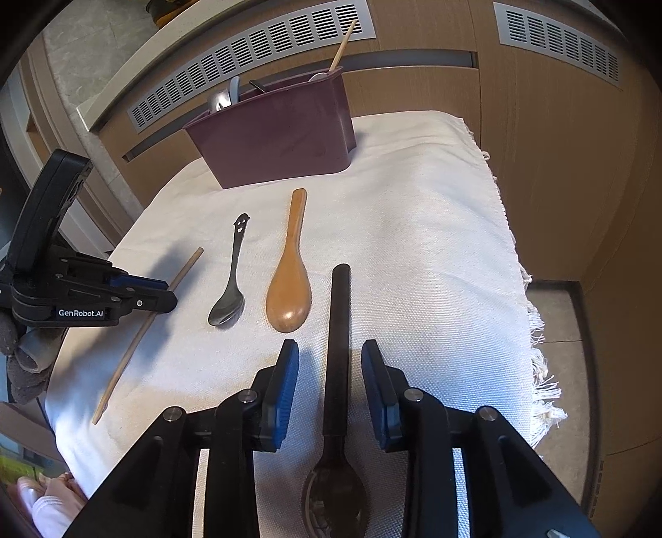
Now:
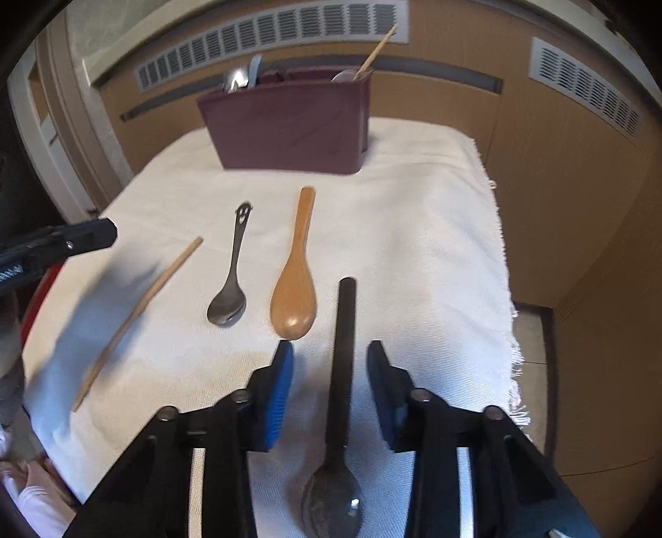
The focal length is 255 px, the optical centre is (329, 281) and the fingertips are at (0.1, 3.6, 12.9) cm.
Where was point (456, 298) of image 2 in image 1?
[455, 265]
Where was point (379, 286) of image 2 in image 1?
[373, 267]
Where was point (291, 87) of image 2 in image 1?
[266, 97]
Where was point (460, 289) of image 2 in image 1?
[459, 257]
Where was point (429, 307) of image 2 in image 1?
[426, 278]
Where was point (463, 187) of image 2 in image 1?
[452, 161]
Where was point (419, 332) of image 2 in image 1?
[418, 306]
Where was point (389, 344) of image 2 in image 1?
[387, 324]
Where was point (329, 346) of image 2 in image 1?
[325, 334]
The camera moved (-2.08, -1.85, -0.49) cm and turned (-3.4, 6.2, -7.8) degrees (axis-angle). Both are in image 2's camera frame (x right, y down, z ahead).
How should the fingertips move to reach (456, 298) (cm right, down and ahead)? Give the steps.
Same point in image 1: (455, 265)
Lens distortion: small
With the camera's turn undone = (455, 265) rotated by (3.4, -6.2, 7.8) degrees = (425, 266)
Parallax in y = 266 − 298 = -32 px
Pixels from centre = 266 − 281 = -15 px
Depth = (focal length × move down − pixels from centre × move ahead) / parallax = (255 × (-1.85) − (-15) × (-0.49)) / (-32) = (-471.75 − 7.35) / (-32) = -479.1 / (-32) = 15.0 cm
Right of the camera ≈ 8.2 cm
Down from the camera ≈ 1.1 cm
From the fingertips = (right, down, depth) − fingertips = (8.2, 1.1, 15.0) − (0.1, 3.6, 12.9) = (8.1, -2.5, 2.1) cm
If I closed now, would that point be between the fingertips? no
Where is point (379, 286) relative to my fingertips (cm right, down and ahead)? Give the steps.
Same point in image 1: (373, 267)
Lens distortion: small
With the camera's turn undone = (373, 267) rotated by (3.4, -6.2, 7.8) degrees = (348, 256)
Parallax in x = 348 − 379 = -31 px
Pixels from centre = 348 − 329 = 19 px
Depth = (focal length × move right − pixels from centre × move ahead) / parallax = (255 × (-2.08) − 19 × (-0.49)) / (-31) = (-530.4 − (-9.31)) / (-31) = -521.09 / (-31) = 16.8 cm
Right of the camera = (x − centre x) × depth / focal length = (379 − 329) × 16.8 / 255 = 3.3 cm
Down from the camera = (y − centre y) × depth / focal length = (286 − 281) × 16.8 / 255 = 0.3 cm
From the fingertips = (right, down, depth) − fingertips = (3.3, 0.3, 16.8) − (0.1, 3.6, 12.9) = (3.2, -3.3, 3.9) cm
If I closed now, would that point be between the fingertips? no
